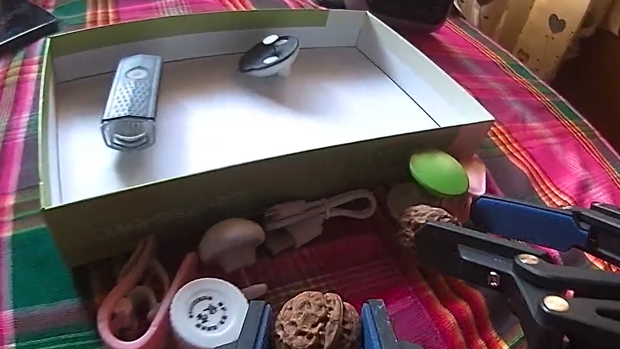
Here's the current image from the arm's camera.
If someone meant to list the small white mushroom at (232, 241) and the small dark gadget at (3, 23) from right to left but mistakenly went left to right, which would they name first, the small dark gadget at (3, 23) or the small white mushroom at (232, 241)?
the small dark gadget
With x increasing rightward, is the step dx from the small dark gadget at (3, 23) to the image centre positive?
yes
